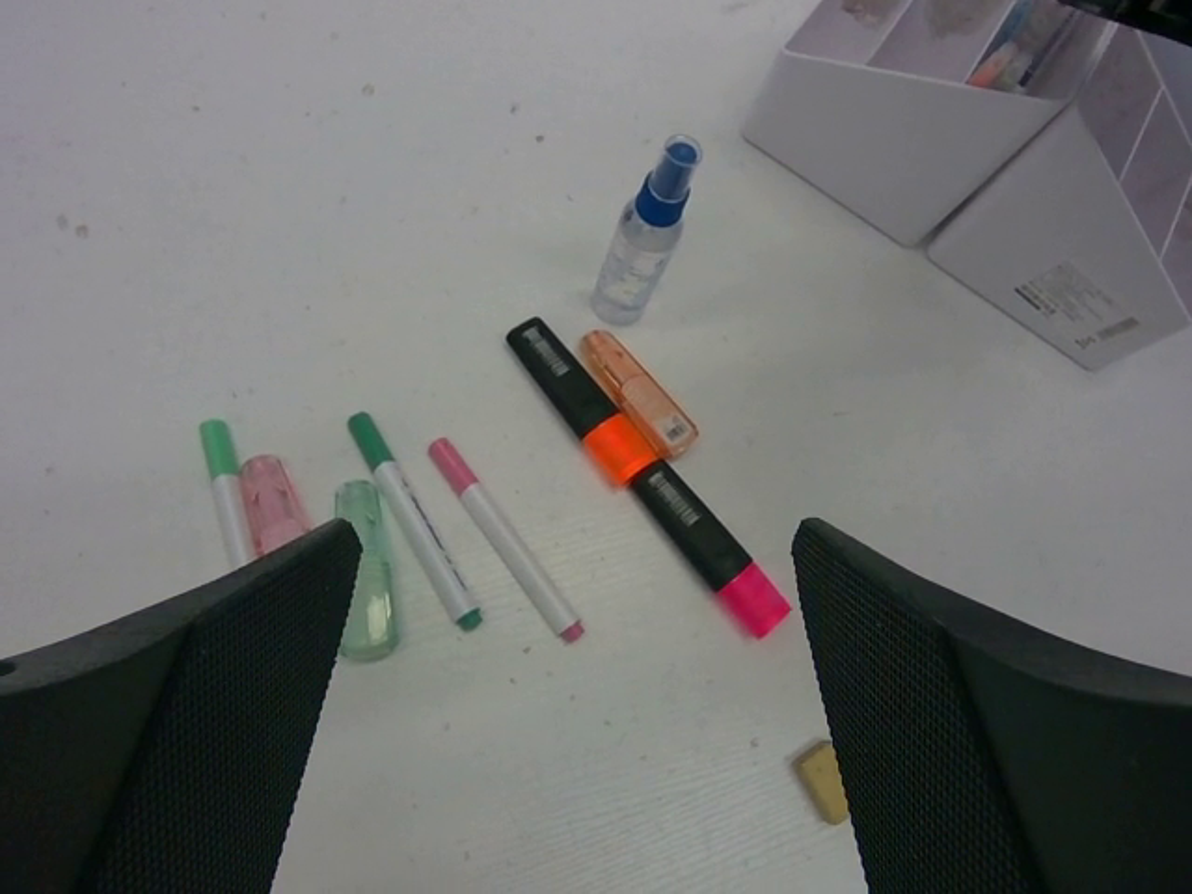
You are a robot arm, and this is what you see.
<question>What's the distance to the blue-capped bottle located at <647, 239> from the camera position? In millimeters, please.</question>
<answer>350 millimeters.</answer>
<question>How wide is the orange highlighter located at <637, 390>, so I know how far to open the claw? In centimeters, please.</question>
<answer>2.5 centimeters.</answer>
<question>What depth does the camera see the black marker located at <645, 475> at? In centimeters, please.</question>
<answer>38.6 centimeters.</answer>
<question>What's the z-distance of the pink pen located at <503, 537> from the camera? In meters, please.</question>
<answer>0.364 meters.</answer>
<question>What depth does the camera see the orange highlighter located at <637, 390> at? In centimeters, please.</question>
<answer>40.0 centimeters.</answer>
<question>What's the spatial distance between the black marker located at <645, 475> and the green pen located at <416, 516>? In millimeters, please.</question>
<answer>119 millimeters.</answer>
